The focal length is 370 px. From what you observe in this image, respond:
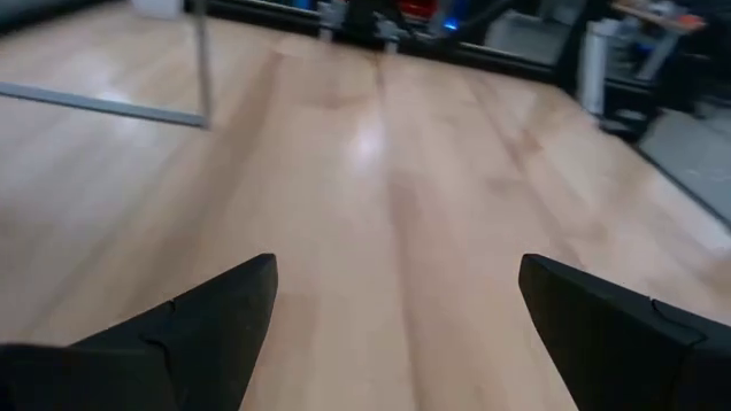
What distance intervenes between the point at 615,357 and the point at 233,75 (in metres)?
0.436

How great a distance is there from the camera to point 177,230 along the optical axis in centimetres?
22.0

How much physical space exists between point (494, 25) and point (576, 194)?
15.35 inches

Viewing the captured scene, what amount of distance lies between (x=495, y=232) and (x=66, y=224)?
27.6 cm

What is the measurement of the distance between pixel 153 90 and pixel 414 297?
1.043 ft

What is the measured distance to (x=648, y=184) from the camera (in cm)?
40.5

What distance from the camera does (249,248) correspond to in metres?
0.220

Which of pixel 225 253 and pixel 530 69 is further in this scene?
pixel 530 69

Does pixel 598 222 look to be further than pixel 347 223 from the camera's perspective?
Yes

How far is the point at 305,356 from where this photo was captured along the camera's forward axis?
6.80 inches

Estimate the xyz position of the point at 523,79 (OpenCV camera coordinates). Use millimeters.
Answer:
(280, -223, 657)

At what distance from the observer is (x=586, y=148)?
1.485 feet

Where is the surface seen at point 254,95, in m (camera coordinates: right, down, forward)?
(-0.115, -0.114, 0.389)

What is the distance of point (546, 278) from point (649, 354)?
0.102 feet

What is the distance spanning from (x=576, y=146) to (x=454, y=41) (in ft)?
0.955

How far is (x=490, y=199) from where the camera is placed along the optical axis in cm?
31.6

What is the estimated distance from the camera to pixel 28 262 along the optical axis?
0.184 metres

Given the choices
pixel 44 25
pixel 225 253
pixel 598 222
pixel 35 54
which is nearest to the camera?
pixel 225 253

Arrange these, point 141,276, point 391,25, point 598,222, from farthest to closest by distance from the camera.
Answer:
point 391,25 > point 598,222 > point 141,276

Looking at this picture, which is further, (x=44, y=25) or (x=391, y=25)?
(x=391, y=25)

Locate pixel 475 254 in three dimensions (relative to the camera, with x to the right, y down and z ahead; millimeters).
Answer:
(75, 34, 255)

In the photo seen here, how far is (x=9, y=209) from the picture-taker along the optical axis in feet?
0.684

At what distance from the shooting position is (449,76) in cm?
58.1
